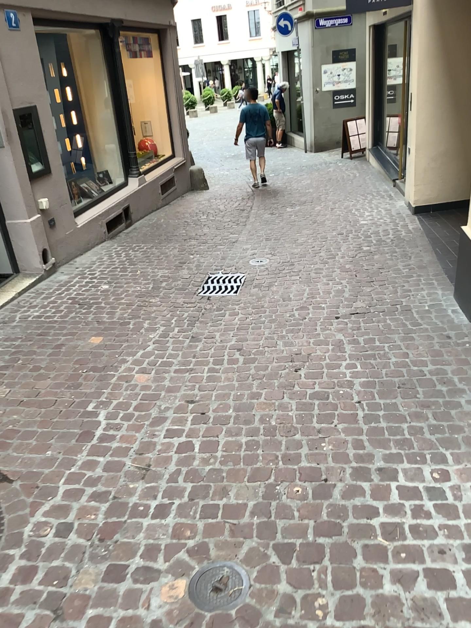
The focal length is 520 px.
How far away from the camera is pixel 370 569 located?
1748mm

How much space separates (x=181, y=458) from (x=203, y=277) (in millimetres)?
2669

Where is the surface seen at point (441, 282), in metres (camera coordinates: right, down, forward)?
(1.66, -0.20, 4.18)

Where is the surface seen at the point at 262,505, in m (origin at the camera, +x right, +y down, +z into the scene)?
(0.11, 0.80, 2.09)

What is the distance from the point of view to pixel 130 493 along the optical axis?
7.34ft

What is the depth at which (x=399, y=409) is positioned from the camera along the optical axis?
8.55 feet

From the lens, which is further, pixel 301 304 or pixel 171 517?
pixel 301 304

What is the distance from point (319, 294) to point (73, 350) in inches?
76.6

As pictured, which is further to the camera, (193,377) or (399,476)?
(193,377)

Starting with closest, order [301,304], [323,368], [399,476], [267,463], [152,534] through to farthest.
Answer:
[152,534] < [399,476] < [267,463] < [323,368] < [301,304]

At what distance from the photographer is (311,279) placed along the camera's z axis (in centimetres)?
455

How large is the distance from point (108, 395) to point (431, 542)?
6.19 feet

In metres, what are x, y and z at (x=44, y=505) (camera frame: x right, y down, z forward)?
(-0.81, 0.84, 2.20)

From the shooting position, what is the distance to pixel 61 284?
4.96 metres

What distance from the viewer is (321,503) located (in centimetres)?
206

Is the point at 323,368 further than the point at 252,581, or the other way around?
the point at 323,368

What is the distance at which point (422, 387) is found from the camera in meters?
2.78

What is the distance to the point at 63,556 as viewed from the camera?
194cm

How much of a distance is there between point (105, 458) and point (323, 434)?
3.43 feet

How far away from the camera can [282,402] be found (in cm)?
279

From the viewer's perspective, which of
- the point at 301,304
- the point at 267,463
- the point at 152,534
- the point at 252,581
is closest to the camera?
the point at 252,581

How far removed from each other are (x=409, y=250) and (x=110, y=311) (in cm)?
286

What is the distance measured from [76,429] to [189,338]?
1159 millimetres
